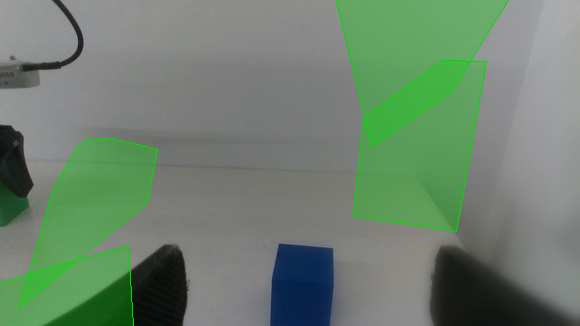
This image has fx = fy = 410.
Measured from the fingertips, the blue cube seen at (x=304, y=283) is 21.1 cm away.
